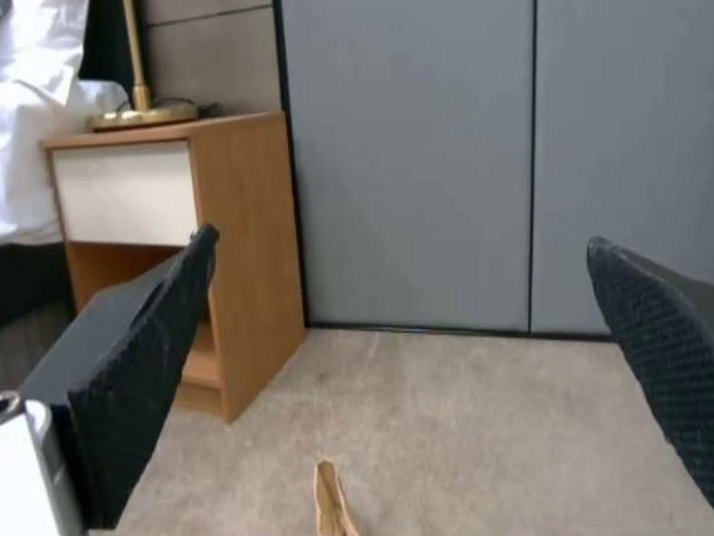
Q: From the camera, how far is the spot at column 147, row 513?
A: 68.0 cm.
Q: Which is farther out, the strip near column 331, row 501 or the spot at column 582, row 286?
A: The spot at column 582, row 286.
Q: The spot at column 531, row 314 closer than the spot at column 615, row 86? Answer yes or no.
A: No.
Q: Guess how far the spot at column 328, row 341 is from the lens.
A: 110.1 cm.
Q: what depth is the spot at column 323, row 62 at
A: 99.7 cm.
Q: how far apart the strip near column 331, row 501 and the spot at column 531, row 314
A: 61.1 cm.
Q: the depth at the spot at column 550, row 288?
A: 97.5 cm.
Q: How far does the spot at column 328, row 341 sit from the spot at column 582, row 286?
A: 59.3 cm.
